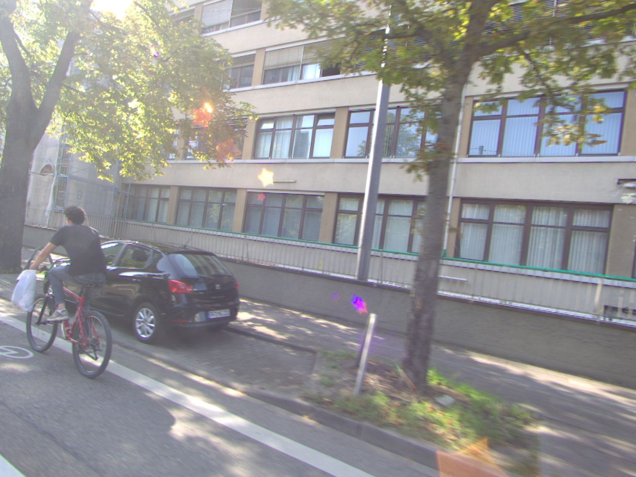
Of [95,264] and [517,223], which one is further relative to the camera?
[517,223]

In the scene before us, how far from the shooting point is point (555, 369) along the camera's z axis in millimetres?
7182

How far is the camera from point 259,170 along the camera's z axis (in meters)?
22.2

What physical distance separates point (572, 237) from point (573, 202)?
1270mm

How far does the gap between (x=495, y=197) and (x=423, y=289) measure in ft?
44.0

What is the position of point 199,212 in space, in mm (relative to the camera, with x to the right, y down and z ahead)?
(-7709, -1650, 24977)

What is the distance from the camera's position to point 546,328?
7.31 meters

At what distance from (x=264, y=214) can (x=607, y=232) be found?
15498 mm

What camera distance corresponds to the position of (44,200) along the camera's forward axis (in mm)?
27570

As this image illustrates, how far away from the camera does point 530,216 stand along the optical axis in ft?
52.0

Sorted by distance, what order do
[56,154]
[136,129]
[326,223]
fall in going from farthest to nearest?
[56,154] > [326,223] > [136,129]

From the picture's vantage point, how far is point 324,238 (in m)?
19.9

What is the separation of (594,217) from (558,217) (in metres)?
1.11

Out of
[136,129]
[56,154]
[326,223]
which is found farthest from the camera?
[56,154]

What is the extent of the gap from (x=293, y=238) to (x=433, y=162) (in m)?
17.0

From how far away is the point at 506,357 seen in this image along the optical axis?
24.9 ft

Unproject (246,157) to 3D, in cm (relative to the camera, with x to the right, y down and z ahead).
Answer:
(-421, -458, 2285)

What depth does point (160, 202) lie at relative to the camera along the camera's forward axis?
87.8 ft

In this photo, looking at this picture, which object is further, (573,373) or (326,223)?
(326,223)

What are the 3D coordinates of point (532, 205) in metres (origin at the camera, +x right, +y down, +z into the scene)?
(8.35, -1.24, 15.90)

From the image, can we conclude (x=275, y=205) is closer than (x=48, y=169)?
Yes

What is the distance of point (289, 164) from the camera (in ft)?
69.7

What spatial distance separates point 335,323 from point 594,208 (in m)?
11.9
